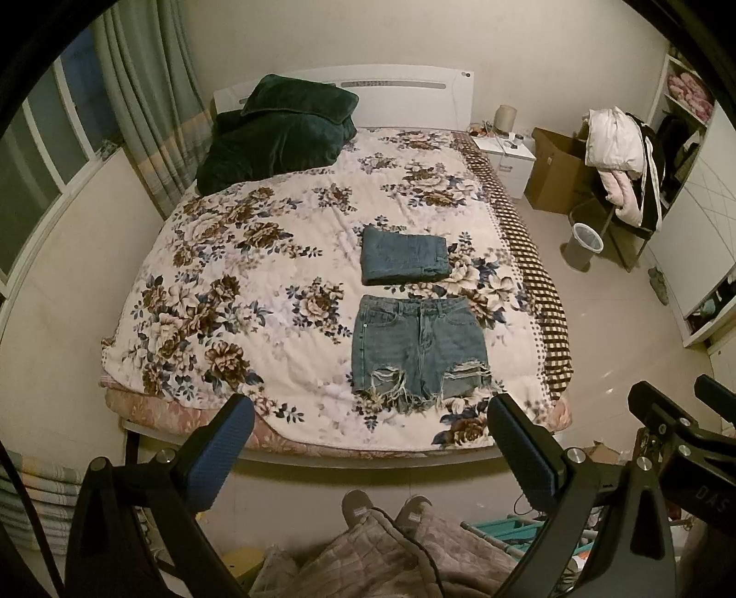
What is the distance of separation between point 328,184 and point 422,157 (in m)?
0.588

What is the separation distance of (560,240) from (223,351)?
2297 millimetres

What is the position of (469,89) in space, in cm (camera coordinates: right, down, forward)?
(71.4, -157.7, 144.5)

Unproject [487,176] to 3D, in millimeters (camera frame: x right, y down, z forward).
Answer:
(650, -739, 1324)

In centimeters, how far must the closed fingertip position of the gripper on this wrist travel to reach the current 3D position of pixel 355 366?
69.9

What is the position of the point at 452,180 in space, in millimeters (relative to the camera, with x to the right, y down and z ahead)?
(428, -671, 1291)

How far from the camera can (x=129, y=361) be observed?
79.8 cm

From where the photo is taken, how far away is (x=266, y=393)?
0.788 m

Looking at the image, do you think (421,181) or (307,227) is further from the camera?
(421,181)

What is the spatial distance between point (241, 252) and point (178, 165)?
42.72 inches

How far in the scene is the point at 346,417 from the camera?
760mm

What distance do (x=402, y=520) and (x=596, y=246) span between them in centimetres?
202.8

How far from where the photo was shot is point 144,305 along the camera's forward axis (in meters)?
0.929

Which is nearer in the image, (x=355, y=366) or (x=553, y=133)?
(x=355, y=366)

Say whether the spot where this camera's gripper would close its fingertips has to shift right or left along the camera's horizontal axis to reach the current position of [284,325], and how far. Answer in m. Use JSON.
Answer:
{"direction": "left", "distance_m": 0.275}

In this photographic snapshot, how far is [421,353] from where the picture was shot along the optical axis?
0.822 metres

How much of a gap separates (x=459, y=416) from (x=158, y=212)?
6.551ft

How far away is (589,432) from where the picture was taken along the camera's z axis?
41.92 inches

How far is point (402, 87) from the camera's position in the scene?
1475 millimetres

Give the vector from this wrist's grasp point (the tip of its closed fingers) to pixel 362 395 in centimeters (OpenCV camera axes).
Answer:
(-2.0, 20.8, 65.6)

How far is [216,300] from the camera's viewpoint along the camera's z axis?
94.0cm

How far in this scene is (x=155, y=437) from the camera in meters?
0.799

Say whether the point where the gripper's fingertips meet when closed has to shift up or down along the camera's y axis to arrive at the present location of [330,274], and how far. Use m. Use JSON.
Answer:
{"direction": "up", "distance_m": 0.163}

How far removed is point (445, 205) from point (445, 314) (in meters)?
0.571

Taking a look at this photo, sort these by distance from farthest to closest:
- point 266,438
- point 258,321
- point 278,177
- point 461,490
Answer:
point 278,177 → point 461,490 → point 258,321 → point 266,438

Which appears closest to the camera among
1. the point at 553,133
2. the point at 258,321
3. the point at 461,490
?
the point at 258,321

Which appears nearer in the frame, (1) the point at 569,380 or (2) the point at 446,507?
(1) the point at 569,380
